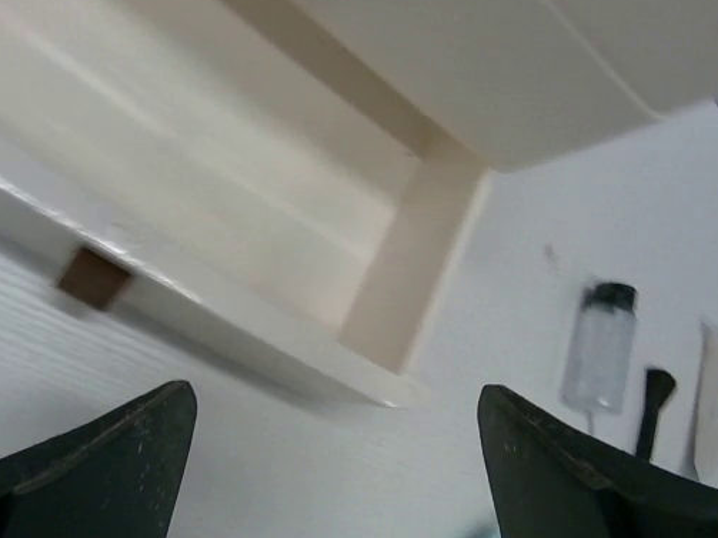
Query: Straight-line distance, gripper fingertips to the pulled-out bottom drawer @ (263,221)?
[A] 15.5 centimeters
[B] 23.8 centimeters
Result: [A] 15.5 centimeters
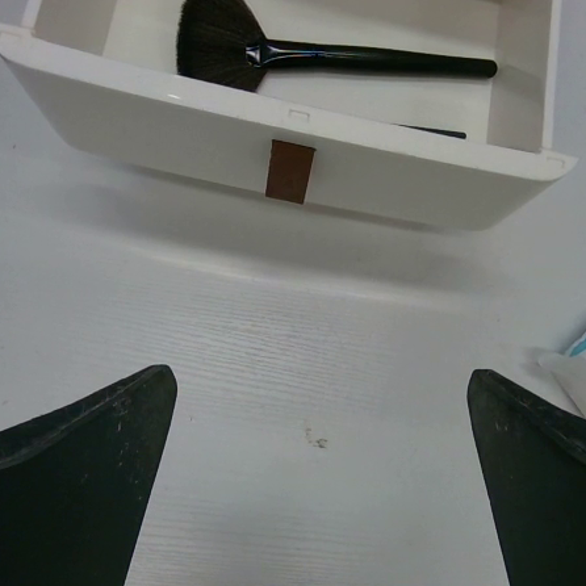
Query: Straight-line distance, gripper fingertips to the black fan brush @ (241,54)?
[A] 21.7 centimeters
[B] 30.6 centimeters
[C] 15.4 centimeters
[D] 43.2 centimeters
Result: [A] 21.7 centimeters
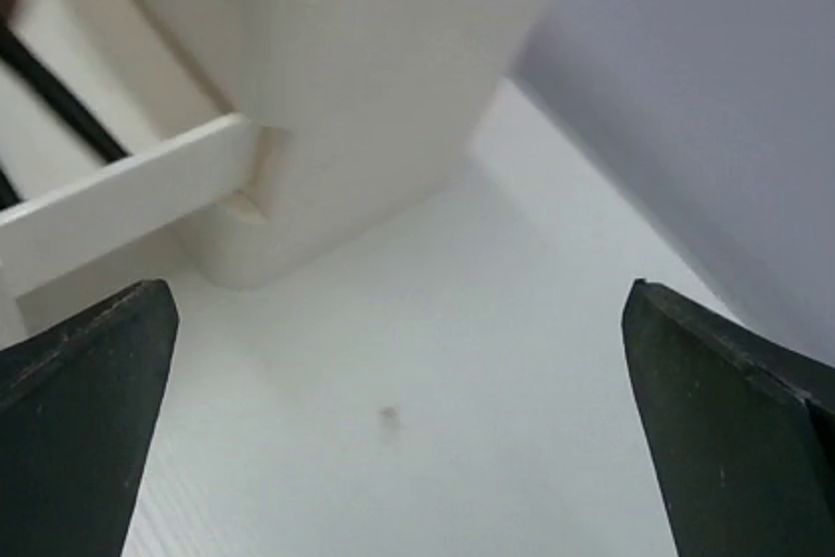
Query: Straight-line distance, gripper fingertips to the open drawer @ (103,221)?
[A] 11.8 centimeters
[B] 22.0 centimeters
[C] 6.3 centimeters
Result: [B] 22.0 centimeters
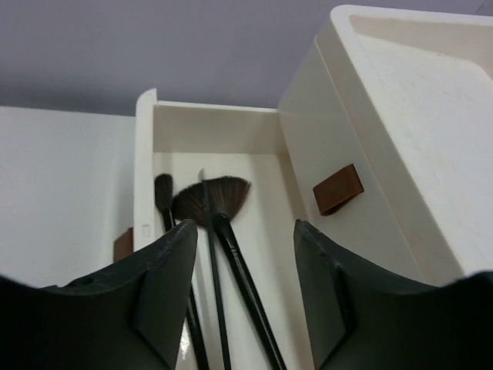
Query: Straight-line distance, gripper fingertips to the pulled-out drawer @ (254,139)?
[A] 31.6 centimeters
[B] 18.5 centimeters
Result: [B] 18.5 centimeters
